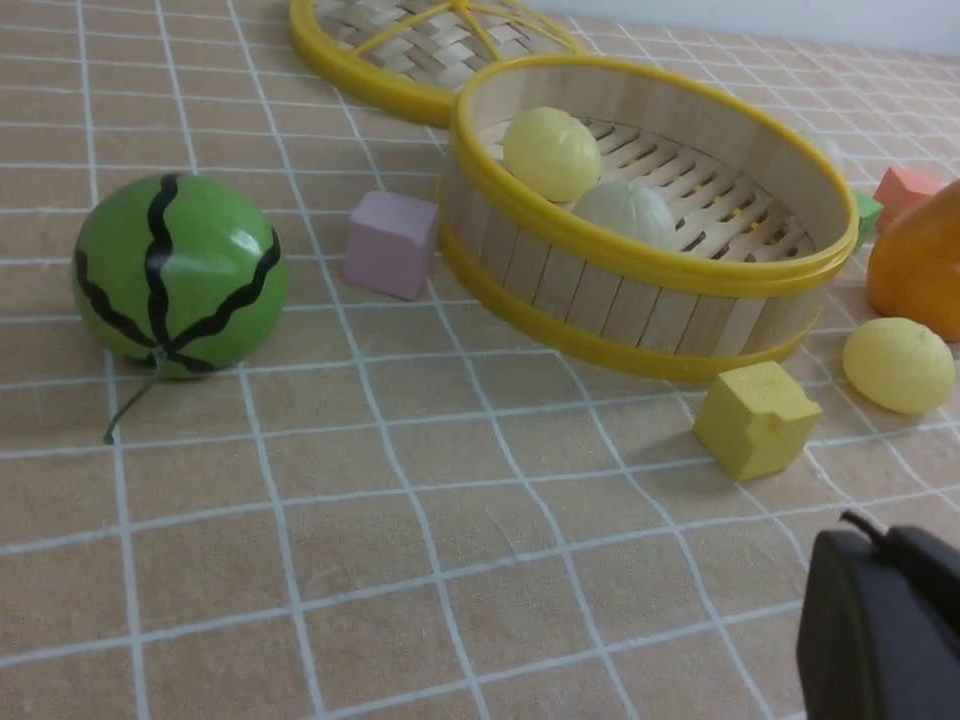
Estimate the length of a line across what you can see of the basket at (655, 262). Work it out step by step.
Actual size ~ 19.1 cm
Edges: (453, 155), (827, 286)
Size in the image = sqrt((827 - 453)**2 + (286 - 155)**2) = 396 px
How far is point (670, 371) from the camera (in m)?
0.432
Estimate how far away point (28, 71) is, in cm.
50.8
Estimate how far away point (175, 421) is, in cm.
34.3
